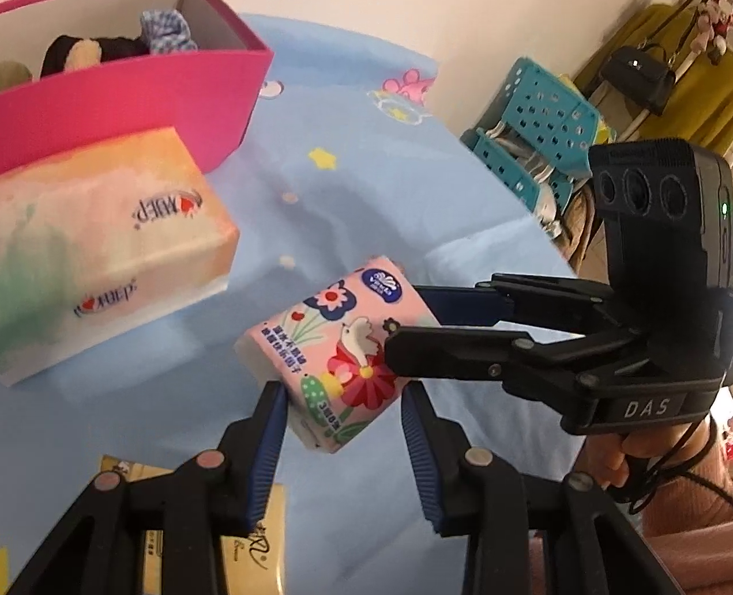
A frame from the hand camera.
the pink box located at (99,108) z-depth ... 11 centimetres
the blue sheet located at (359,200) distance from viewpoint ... 26 centimetres
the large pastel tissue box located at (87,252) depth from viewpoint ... 10 centimetres
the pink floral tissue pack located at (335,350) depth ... 13 centimetres
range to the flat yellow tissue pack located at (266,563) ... 10 centimetres
